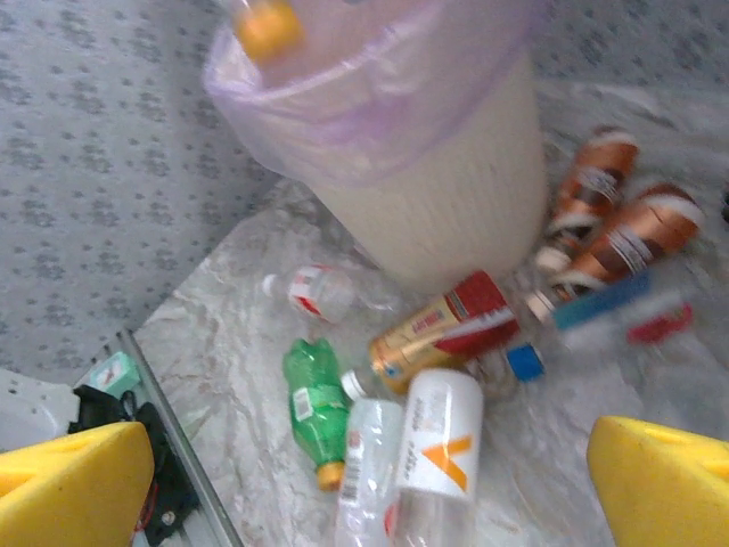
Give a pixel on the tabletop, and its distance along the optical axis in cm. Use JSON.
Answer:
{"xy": [211, 343], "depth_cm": 66.0}

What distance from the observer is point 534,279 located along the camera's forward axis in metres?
0.471

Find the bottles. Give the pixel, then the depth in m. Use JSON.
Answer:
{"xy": [439, 438], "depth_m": 0.358}

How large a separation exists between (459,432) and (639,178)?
0.344m

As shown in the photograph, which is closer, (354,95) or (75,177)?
(354,95)

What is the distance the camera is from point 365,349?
523 millimetres

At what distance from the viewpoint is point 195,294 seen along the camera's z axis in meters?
0.751

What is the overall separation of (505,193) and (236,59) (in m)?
0.266

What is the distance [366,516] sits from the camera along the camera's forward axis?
0.365m

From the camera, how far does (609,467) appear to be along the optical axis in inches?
3.42

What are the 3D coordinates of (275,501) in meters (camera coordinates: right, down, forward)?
(-0.096, 0.241, 0.468)

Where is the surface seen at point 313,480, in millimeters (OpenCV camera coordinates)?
(-54, 214, 460)

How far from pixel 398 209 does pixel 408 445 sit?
0.198m

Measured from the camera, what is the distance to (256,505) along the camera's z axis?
47.5 centimetres

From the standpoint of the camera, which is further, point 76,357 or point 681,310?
point 76,357

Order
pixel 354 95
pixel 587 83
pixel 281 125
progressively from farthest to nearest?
pixel 587 83, pixel 281 125, pixel 354 95

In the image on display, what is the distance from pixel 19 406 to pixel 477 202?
45.7 centimetres

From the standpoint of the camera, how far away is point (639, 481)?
0.255 feet

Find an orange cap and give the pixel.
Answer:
[268, 27]

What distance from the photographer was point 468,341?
414 mm
